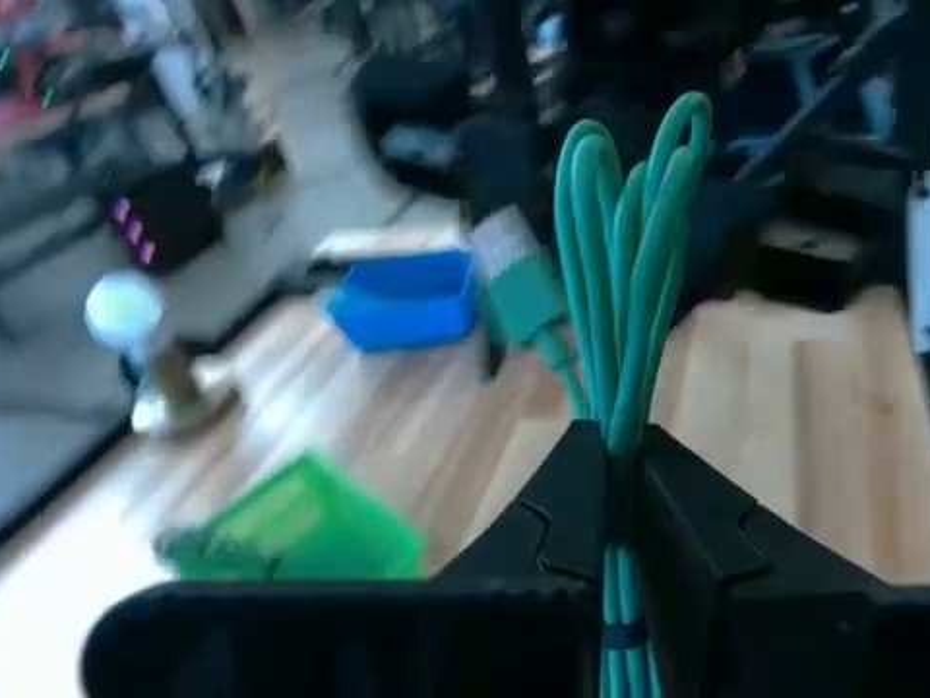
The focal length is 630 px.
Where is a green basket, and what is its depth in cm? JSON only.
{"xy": [305, 530], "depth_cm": 46.3}
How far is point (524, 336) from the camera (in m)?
0.187
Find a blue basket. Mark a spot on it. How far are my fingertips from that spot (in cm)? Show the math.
Where the fingertips would meet: pixel (614, 465), depth ≈ 11.0 cm
Blue basket: pixel (382, 307), depth ≈ 64.7 cm
Forward = object depth - fingertip depth = 64.7 - 11.0 = 53.7 cm
Right of the fingertips ≈ -18.9 cm
Down from the fingertips ≈ -6.8 cm
Straight-line distance = √(forward² + right² + down²) = √(53.7² + (-18.9)² + (-6.8)²) = 57.3 cm
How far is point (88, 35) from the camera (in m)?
3.242
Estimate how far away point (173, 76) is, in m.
3.620
